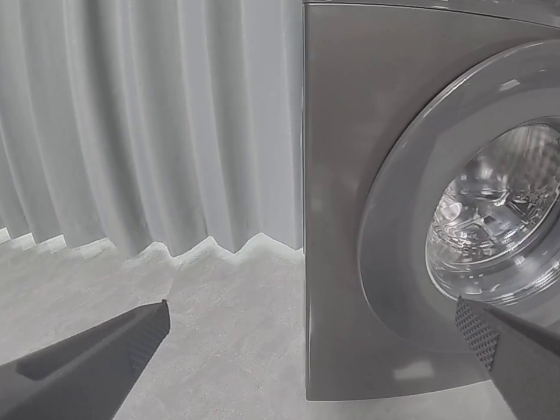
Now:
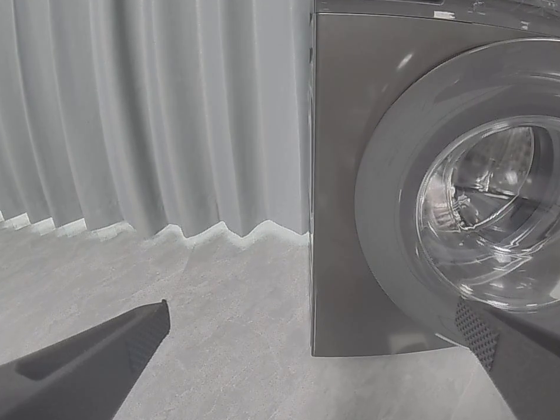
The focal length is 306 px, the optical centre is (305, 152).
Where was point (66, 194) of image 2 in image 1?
[43, 209]
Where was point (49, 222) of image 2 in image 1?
[29, 237]
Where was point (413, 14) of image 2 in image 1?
[434, 5]
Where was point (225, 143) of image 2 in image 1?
[211, 156]
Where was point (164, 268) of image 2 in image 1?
[147, 292]
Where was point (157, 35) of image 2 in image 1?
[133, 36]
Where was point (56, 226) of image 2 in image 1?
[37, 242]
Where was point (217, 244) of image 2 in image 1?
[204, 264]
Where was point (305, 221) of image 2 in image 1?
[299, 236]
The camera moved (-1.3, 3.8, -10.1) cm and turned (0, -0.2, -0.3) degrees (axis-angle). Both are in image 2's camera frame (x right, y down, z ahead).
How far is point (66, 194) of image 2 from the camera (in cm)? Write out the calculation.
Same point in image 1: (43, 209)
Lens distortion: too large to triangulate
Estimated depth ≈ 101.3 cm
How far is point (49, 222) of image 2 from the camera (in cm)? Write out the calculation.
Same point in image 1: (29, 237)
Lens distortion: too large to triangulate
Estimated depth ≈ 106.3 cm
